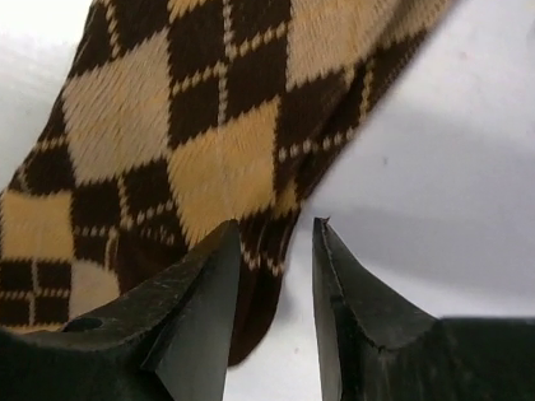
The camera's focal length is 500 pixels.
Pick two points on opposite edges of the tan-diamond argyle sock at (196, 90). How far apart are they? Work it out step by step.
Physical span ≈ 8.2 cm
Edge pixels: (85, 30), (330, 164)
Span in pixels = sqrt((330 - 85)^2 + (164 - 30)^2) = 279 px
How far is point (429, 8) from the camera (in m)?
0.12
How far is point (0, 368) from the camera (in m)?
0.04
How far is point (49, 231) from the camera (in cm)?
18.2
